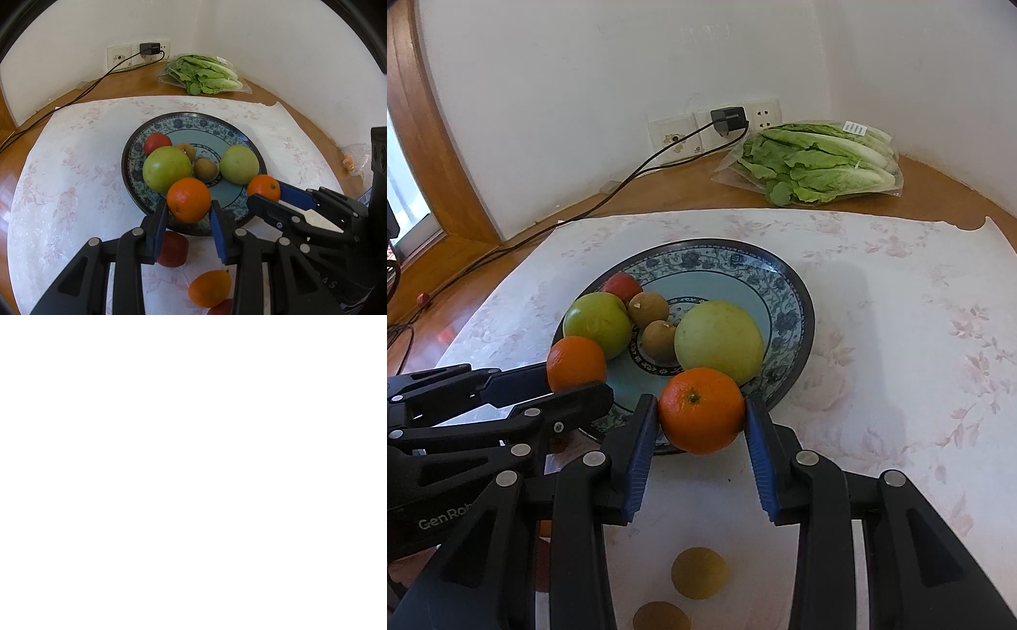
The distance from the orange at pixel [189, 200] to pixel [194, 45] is 0.720 m.
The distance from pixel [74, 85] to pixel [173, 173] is 0.424 m.
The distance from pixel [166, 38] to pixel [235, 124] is 0.477 m.
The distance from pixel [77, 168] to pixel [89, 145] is 0.039 m.
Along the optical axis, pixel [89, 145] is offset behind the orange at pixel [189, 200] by 0.074 m.
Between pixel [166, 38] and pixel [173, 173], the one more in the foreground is pixel [173, 173].
